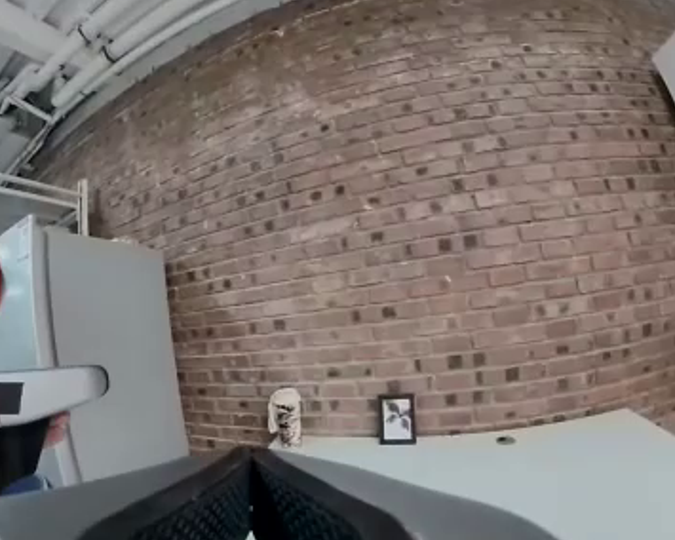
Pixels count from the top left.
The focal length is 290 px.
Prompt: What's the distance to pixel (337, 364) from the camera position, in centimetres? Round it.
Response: Approximately 91 cm

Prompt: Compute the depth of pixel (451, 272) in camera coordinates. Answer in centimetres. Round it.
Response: Approximately 89 cm

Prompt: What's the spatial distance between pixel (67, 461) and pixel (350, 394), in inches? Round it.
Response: Approximately 33 in

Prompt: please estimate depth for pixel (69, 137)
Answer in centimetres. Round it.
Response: Approximately 125 cm

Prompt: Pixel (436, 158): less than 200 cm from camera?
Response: Yes

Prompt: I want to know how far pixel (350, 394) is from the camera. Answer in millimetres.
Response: Approximately 892 mm

